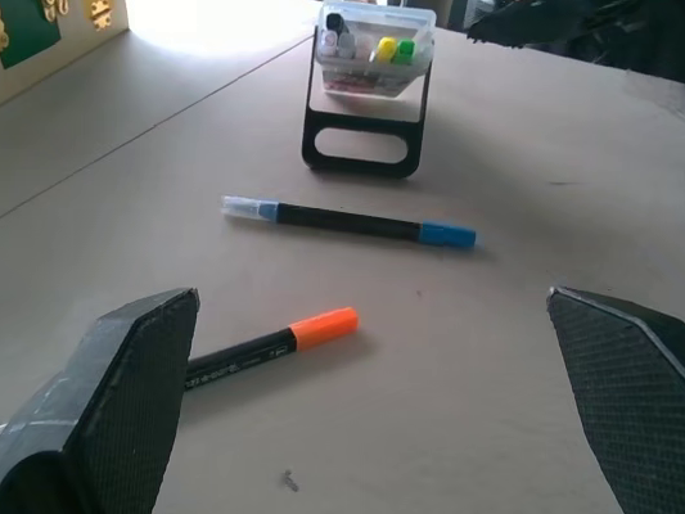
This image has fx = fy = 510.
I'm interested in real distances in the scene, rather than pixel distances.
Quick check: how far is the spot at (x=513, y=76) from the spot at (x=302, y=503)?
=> I get 46.7 cm.
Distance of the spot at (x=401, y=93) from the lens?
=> The camera is 38.4 cm from the spot at (x=401, y=93).
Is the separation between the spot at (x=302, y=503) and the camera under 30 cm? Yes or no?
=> Yes.
